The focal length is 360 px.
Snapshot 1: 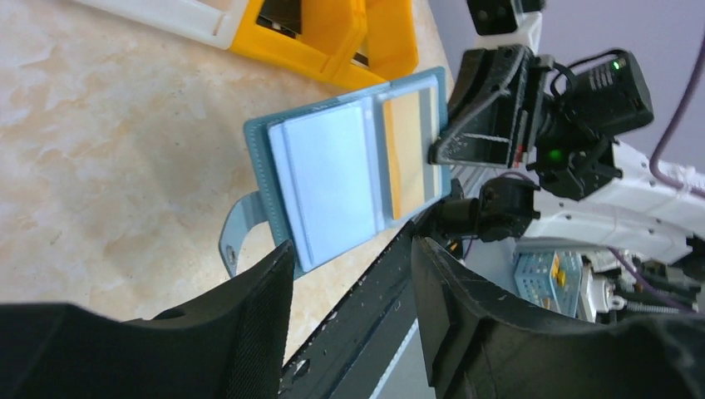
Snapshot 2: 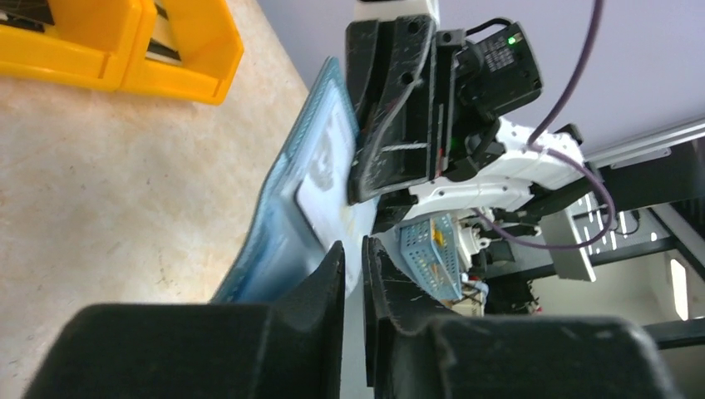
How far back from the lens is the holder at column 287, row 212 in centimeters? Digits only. 12.2
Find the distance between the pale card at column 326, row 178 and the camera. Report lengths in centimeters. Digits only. 15.0
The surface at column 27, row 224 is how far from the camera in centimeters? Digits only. 22.4
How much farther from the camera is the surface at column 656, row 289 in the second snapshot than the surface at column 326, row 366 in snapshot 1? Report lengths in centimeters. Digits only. 345.6
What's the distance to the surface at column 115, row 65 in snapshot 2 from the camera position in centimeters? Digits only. 26.5
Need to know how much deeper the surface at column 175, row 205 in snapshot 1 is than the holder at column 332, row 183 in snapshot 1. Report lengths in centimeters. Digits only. 7.0
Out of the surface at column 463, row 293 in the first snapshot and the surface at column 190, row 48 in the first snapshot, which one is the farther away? surface at column 190, row 48 in the first snapshot
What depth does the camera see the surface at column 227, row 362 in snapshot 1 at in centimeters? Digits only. 6.9
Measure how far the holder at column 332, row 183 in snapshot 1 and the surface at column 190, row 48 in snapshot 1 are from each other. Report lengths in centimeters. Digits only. 20.3
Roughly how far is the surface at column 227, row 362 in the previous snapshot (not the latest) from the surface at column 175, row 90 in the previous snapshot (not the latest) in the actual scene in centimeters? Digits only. 28.9
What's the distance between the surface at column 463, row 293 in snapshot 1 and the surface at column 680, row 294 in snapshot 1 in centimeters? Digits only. 147.9
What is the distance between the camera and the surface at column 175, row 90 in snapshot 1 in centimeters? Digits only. 29.8
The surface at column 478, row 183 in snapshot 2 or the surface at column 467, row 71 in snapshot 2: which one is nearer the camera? surface at column 467, row 71 in snapshot 2
